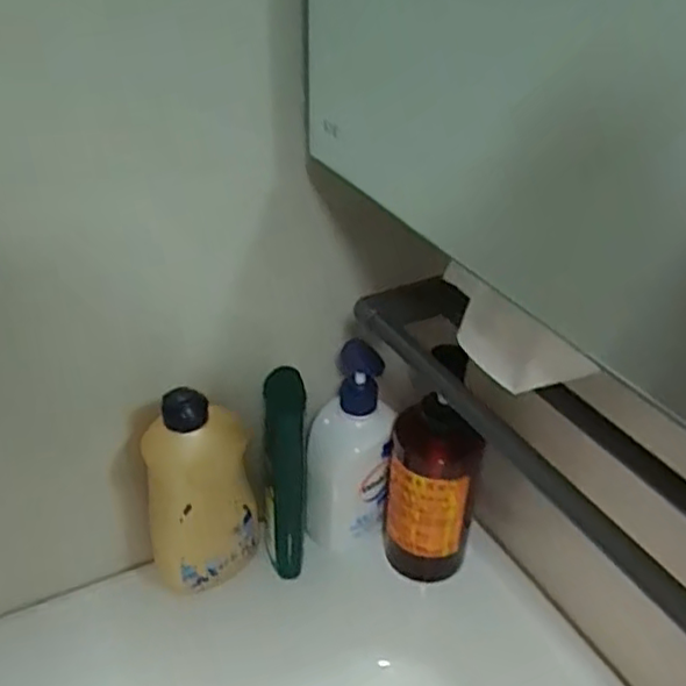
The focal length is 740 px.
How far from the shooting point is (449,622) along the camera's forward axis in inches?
23.88

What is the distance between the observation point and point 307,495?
62.8cm

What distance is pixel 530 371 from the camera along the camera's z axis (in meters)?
0.37

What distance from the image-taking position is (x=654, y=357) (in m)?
0.91

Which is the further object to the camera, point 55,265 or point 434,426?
point 434,426

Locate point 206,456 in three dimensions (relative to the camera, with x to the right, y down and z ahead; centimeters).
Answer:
(-10.1, 8.4, 54.7)

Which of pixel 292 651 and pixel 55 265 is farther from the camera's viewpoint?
pixel 292 651

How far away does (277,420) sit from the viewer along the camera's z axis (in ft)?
1.87

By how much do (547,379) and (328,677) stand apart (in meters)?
0.33

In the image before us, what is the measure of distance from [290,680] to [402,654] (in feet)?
0.30

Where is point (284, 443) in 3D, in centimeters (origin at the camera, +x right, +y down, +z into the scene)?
(-4.6, 8.0, 58.5)

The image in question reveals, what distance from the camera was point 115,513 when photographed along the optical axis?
60.4 cm

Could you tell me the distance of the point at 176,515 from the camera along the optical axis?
1.859 ft

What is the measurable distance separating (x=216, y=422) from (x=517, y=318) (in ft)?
0.80

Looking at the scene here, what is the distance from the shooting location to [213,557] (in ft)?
1.98

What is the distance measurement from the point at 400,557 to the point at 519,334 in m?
0.32

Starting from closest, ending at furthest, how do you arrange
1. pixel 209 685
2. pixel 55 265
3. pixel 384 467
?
pixel 55 265 → pixel 209 685 → pixel 384 467

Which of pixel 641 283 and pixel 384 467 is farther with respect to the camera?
pixel 641 283

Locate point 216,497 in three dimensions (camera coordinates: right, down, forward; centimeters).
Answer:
(-9.7, 11.9, 57.1)

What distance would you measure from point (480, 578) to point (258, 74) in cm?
44.1

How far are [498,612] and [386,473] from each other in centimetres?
14.5

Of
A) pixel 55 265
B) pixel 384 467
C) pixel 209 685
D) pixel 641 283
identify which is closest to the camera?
pixel 55 265

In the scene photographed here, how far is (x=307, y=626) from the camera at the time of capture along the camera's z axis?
601mm
